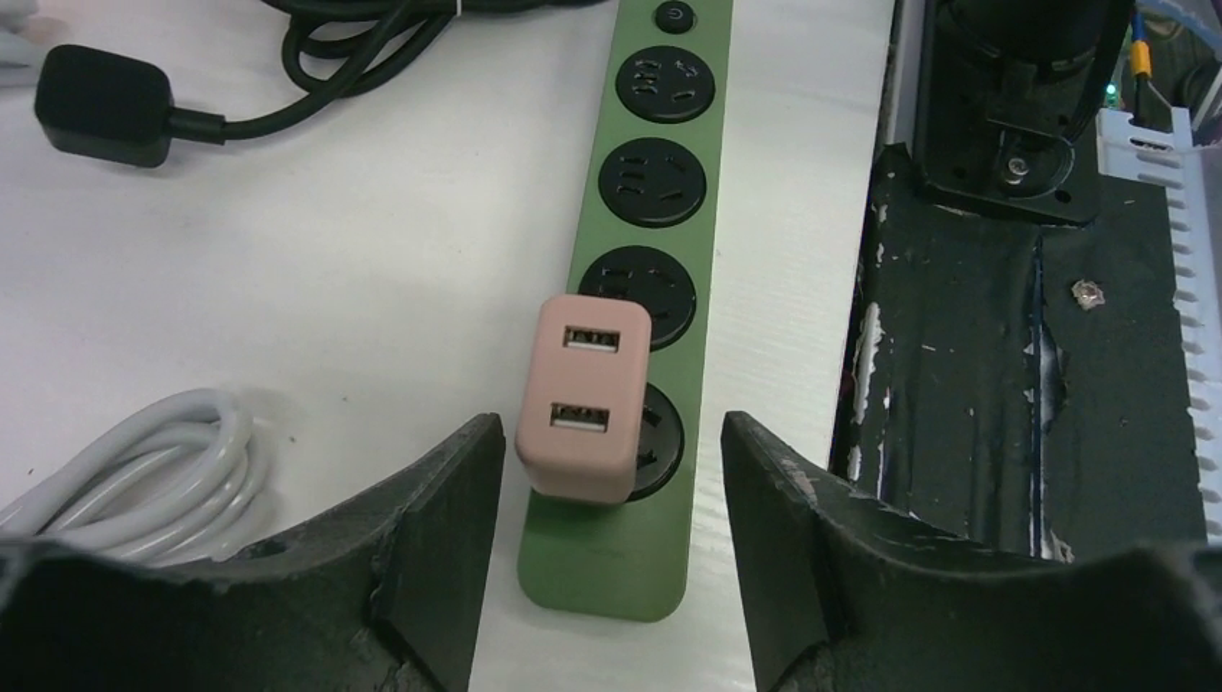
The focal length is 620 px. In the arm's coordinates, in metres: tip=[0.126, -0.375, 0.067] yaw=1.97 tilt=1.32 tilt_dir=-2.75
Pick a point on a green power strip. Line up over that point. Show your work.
Green power strip: at (604, 554)
Where the gripper would land: (612, 426)
Gap right in the image ~ -0.003 m
Gap up in the image ~ -0.026 m
Image right, in the arm's axes = (cos(yaw), sin(yaw)) = (cos(1.97), sin(1.97)) = (-0.389, 0.921)
Image up, in the arm's axes = (-sin(yaw), cos(yaw)) = (-0.921, -0.389)
Move = gap right * image right + gap up * image up = -0.003 * (-0.389, 0.921) + (-0.026) * (-0.921, -0.389) = (0.025, 0.007) m
Target = tip + move = (0.126, -0.375) + (0.025, 0.007) = (0.151, -0.368) m
Distance to move = sqrt(0.025**2 + 0.007**2) = 0.026 m
Lined up already (within 0.02 m)? 0.026 >= 0.02, so no
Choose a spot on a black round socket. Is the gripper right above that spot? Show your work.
Black round socket: at (650, 176)
Where the gripper would land: (612, 426)
Gap right in the image ~ 0.013 m
Gap up in the image ~ 0.095 m
Image right, in the arm's axes = (cos(yaw), sin(yaw)) = (cos(1.97), sin(1.97)) = (-0.389, 0.921)
Image up, in the arm's axes = (-sin(yaw), cos(yaw)) = (-0.921, -0.389)
Move = gap right * image right + gap up * image up = 0.013 * (-0.389, 0.921) + 0.095 * (-0.921, -0.389) = (-0.093, -0.025) m
Target = tip + move = (0.126, -0.375) + (-0.093, -0.025) = (0.033, -0.400) m
Distance to move = sqrt((-0.093)**2 + (-0.025)**2) = 0.096 m
Lined up (within 0.02 m)? 0.096 >= 0.02, so no
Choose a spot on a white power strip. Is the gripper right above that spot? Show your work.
White power strip: at (1143, 154)
Where the gripper would land: (612, 426)
Gap right in the image ~ 0.223 m
Gap up in the image ~ 0.135 m
Image right, in the arm's axes = (cos(yaw), sin(yaw)) = (cos(1.97), sin(1.97)) = (-0.389, 0.921)
Image up, in the arm's axes = (-sin(yaw), cos(yaw)) = (-0.921, -0.389)
Move = gap right * image right + gap up * image up = 0.223 * (-0.389, 0.921) + 0.135 * (-0.921, -0.389) = (-0.211, 0.153) m
Target = tip + move = (0.126, -0.375) + (-0.211, 0.153) = (-0.085, -0.222) m
Distance to move = sqrt((-0.211)**2 + 0.153**2) = 0.261 m
Lined up (within 0.02 m)? 0.261 >= 0.02, so no
